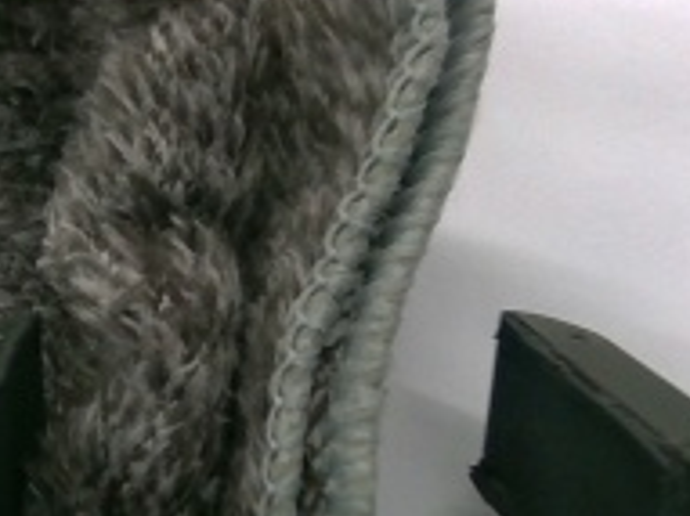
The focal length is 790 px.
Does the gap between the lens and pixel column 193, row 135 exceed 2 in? yes
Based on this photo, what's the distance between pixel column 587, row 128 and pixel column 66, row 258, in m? My estimate is 0.100 m.
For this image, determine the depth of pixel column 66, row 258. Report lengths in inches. Looks like 3.3 in.
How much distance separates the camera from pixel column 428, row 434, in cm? The depth is 12.3 cm.
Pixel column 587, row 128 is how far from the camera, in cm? The camera is 14.9 cm from pixel column 587, row 128.
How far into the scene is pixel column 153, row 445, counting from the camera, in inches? Somewhere near 3.1 in.
